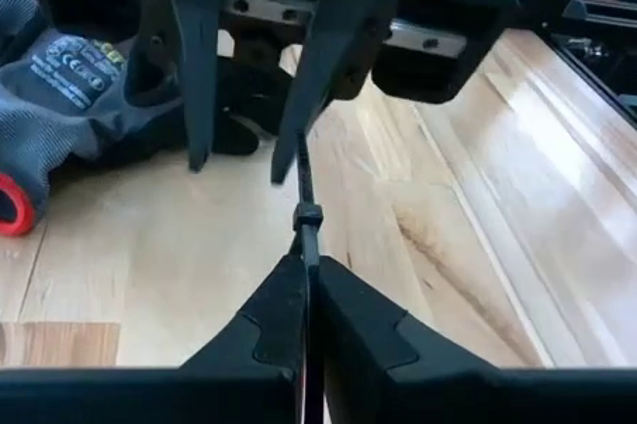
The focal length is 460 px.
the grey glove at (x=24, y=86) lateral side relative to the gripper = left
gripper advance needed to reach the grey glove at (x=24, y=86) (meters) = 0.144
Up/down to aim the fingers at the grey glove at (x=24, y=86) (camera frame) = up
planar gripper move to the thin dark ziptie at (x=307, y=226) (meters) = left: 0.001 / up: 0.011
